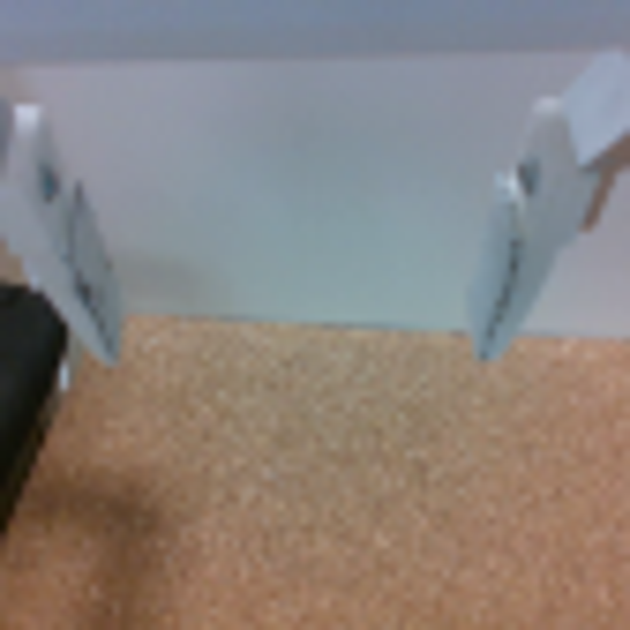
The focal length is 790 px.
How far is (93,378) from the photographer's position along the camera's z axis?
46.2cm

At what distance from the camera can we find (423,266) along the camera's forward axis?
1.484ft

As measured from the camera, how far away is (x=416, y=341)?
47.1 centimetres

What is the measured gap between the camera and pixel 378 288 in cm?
46.5

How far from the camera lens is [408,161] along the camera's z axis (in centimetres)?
41.2

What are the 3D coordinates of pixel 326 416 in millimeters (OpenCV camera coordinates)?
(2, 55, 435)

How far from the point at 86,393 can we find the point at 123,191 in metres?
0.118

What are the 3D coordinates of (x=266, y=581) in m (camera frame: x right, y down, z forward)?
(-0.026, 0.125, 0.372)

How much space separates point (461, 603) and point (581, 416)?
12.7 centimetres

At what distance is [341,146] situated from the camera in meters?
0.410

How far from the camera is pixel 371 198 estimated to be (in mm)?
428

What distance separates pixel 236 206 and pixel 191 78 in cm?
7.4

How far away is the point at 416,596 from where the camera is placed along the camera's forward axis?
14.29 inches

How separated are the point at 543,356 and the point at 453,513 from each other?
11.9cm

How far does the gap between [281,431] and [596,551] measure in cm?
16.8

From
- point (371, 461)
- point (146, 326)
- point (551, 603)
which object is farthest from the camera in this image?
point (146, 326)

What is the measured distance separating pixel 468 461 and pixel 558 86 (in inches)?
7.56

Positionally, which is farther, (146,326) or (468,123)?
(146,326)

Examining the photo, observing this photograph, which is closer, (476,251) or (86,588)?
(86,588)

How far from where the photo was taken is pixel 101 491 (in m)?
0.411

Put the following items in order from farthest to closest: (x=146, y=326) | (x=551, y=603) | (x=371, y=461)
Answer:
(x=146, y=326) > (x=371, y=461) > (x=551, y=603)

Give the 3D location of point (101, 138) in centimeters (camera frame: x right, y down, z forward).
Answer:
(-11.7, -9.4, 41.8)

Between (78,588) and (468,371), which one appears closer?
(78,588)
